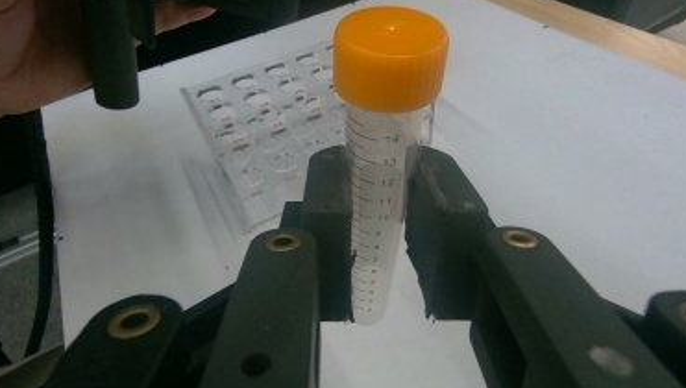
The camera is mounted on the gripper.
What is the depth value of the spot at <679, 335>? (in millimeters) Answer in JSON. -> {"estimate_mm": 55}
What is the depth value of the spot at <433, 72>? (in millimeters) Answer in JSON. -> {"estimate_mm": 72}
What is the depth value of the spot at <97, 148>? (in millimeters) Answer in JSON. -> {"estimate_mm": 349}
